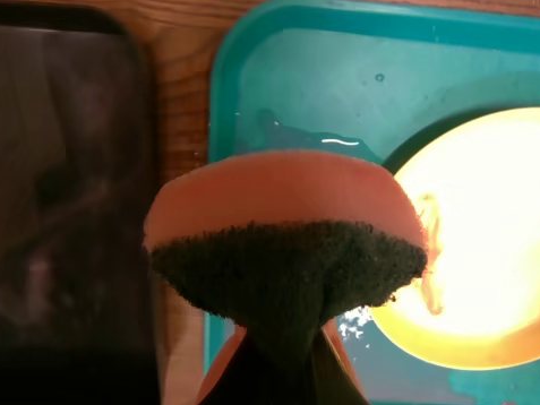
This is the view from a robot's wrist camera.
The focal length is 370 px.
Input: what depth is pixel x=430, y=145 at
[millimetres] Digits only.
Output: 224
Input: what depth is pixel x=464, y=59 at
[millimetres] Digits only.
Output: 210
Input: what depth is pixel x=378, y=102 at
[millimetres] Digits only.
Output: 221
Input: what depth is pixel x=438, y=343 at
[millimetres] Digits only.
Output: 274
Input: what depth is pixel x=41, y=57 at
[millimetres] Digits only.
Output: 220
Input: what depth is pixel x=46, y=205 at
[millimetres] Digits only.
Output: 252
